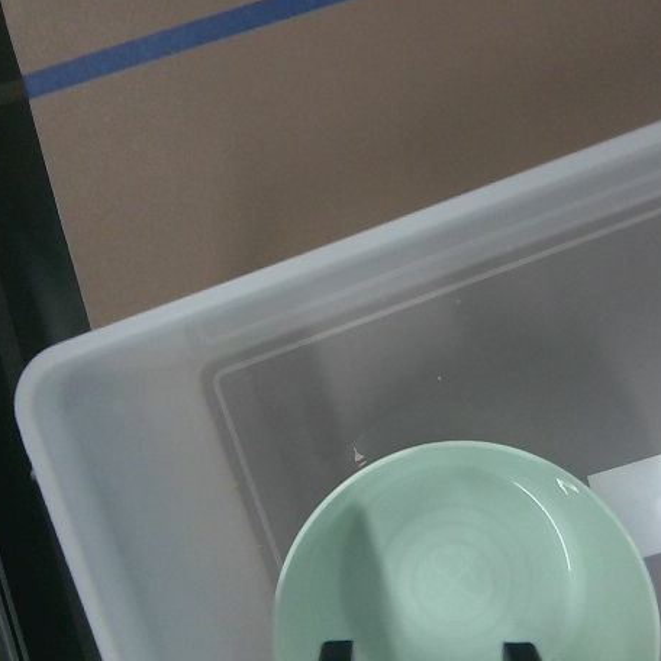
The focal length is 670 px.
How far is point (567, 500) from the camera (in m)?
0.23
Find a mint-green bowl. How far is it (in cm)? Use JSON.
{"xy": [458, 548], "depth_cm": 24.9}
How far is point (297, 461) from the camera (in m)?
0.26
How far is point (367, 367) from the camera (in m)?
0.26
